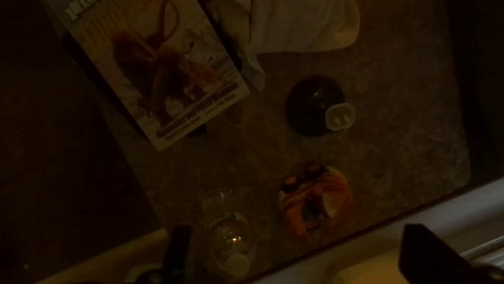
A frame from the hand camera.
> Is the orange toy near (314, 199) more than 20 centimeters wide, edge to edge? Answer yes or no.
no
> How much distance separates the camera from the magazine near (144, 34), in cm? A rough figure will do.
48 centimeters
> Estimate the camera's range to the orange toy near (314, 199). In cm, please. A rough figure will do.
60 centimeters
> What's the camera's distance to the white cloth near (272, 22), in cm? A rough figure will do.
51 centimeters
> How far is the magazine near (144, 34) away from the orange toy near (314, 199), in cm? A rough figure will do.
34 centimeters
